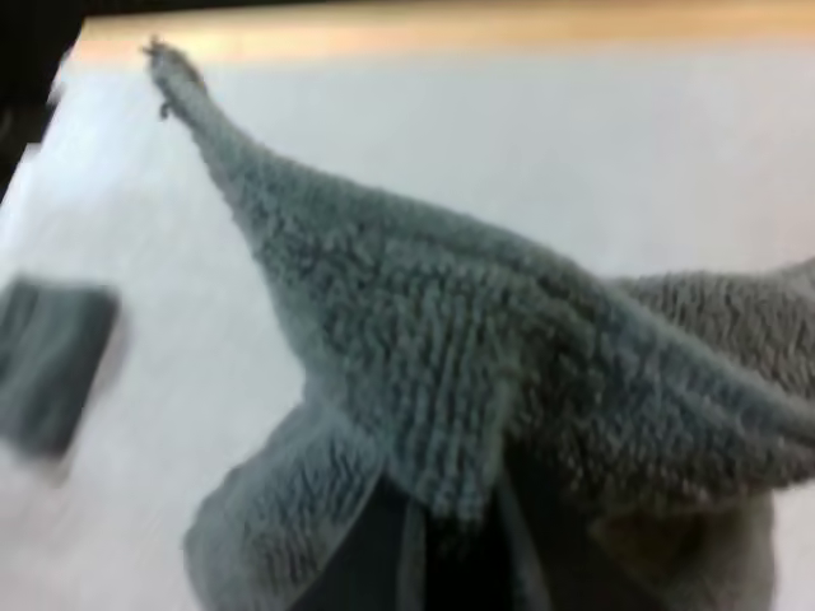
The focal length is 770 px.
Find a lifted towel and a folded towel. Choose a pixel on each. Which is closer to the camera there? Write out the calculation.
Lifted towel: at (485, 371), depth ≈ 10.3 cm
Folded towel: at (51, 363), depth ≈ 64.8 cm
Comparison: 10.3 < 64.8
Answer: lifted towel
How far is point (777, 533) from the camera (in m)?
0.414
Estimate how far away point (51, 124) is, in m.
0.790
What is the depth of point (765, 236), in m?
0.465
